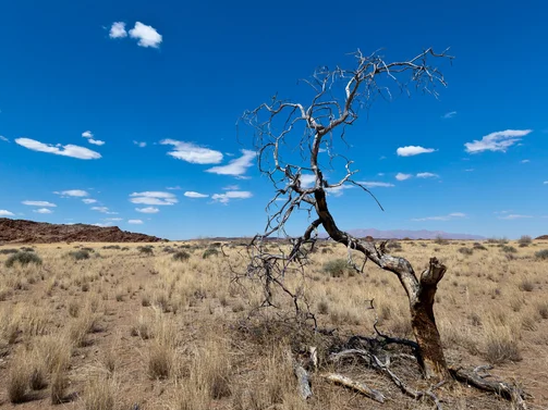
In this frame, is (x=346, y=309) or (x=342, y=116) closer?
(x=342, y=116)

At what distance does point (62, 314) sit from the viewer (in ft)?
28.2

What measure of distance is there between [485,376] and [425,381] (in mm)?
1198

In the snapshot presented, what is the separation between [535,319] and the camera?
878 cm

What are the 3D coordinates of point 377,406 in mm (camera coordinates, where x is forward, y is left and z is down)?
(3964, -1184, 2319)

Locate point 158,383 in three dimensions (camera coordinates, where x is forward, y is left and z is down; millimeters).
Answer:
(4666, 1592, 2462)

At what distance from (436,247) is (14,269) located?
38.5 metres

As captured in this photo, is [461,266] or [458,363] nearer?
[458,363]

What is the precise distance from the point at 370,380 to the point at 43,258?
2644 cm

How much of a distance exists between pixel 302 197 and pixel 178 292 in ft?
26.5

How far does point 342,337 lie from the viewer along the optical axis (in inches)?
264

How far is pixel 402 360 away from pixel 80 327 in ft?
19.8

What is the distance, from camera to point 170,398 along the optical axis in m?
4.09

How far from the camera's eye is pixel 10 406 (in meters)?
4.01

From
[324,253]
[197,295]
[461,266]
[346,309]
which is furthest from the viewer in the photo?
[324,253]

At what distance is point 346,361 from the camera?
16.7 feet

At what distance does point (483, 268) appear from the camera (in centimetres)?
1851

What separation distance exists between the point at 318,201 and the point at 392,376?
249 centimetres

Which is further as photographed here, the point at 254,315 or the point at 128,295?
the point at 128,295

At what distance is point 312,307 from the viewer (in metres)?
9.81

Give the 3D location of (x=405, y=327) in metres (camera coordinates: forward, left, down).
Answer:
(7.65, -2.90, 2.72)

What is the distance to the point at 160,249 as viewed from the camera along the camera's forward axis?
135ft

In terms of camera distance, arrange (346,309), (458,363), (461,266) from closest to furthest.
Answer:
(458,363) < (346,309) < (461,266)
